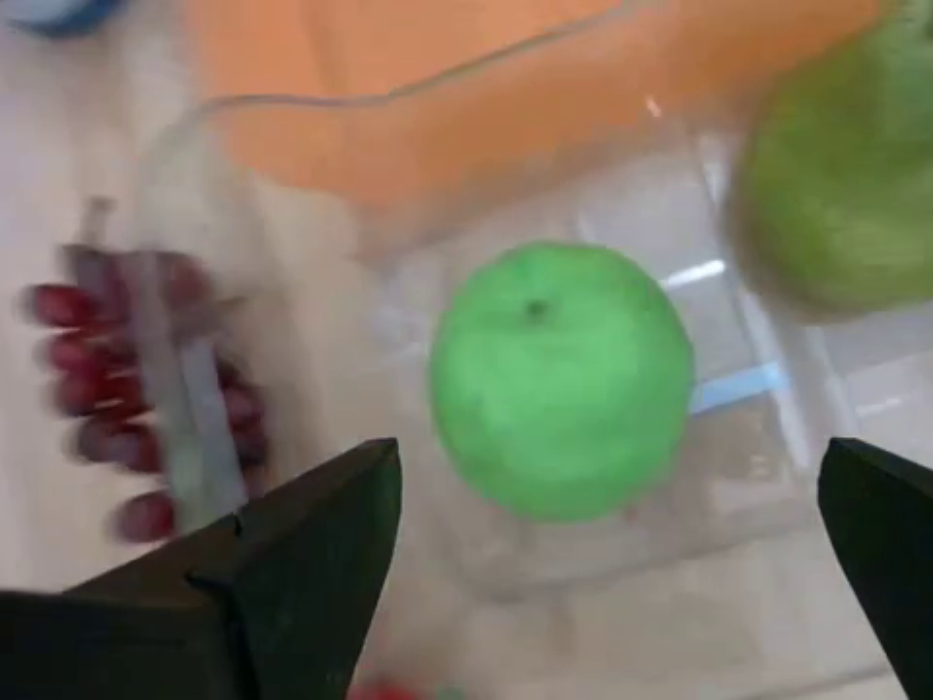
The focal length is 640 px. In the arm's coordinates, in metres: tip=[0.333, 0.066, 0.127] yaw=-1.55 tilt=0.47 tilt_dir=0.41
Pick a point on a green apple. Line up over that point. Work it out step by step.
Green apple: at (560, 380)
Where the gripper would land: (629, 440)
Error right in the image ≈ -0.017 m
Error up in the image ≈ 0.015 m
Image right, in the arm's axes = (cos(yaw), sin(yaw)) = (cos(-1.55), sin(-1.55)) = (0.021, -1.000)
Image up, in the arm's axes = (-sin(yaw), cos(yaw)) = (1.000, 0.021)
Move = error right × image right + error up × image up = -0.017 × (0.021, -1.000) + 0.015 × (1.000, 0.021) = (0.015, 0.017) m
Goal = tip + move = (0.333, 0.066) + (0.015, 0.017) = (0.348, 0.083) m
Length of the move = √(0.015² + 0.017²) = 0.023 m
Lined up before the move (within 0.02 m)? 0.023 ≥ 0.02, so no
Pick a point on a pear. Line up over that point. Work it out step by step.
Pear: at (889, 174)
Where the gripper would land: (629, 440)
Error right in the image ≈ 0.070 m
Error up in the image ≈ 0.072 m
Image right, in the arm's axes = (cos(yaw), sin(yaw)) = (cos(-1.55), sin(-1.55)) = (0.021, -1.000)
Image up, in the arm's axes = (-sin(yaw), cos(yaw)) = (1.000, 0.021)
Move = error right × image right + error up × image up = 0.070 × (0.021, -1.000) + 0.072 × (1.000, 0.021) = (0.073, -0.068) m
Goal = tip + move = (0.333, 0.066) + (0.073, -0.068) = (0.406, -0.002) m
Length of the move = √(0.073² + (-0.068)²) = 0.100 m
Lined up before the move (within 0.02 m)? 0.100 ≥ 0.02, so no
